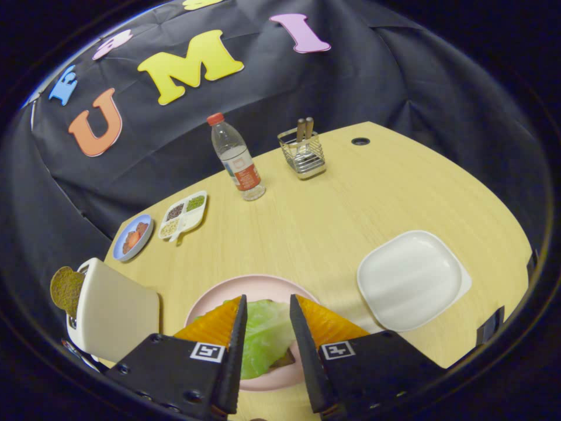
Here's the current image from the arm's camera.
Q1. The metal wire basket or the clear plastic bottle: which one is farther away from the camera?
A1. That would be the metal wire basket.

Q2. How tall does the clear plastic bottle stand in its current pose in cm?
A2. Its top is 21.9 cm up.

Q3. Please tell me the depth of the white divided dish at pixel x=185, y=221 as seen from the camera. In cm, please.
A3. Its depth is about 44.3 cm.

